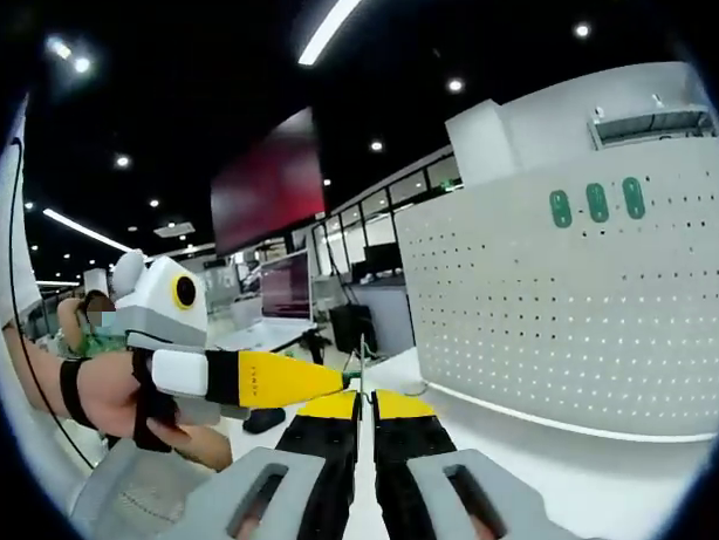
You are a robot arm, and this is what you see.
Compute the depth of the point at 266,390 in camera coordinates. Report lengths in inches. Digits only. 3.7
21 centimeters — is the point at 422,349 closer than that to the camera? No
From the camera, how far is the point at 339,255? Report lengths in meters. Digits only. 6.234
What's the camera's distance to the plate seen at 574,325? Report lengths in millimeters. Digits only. 215
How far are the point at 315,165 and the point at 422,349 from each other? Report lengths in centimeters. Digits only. 52.6
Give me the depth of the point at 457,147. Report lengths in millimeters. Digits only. 2518
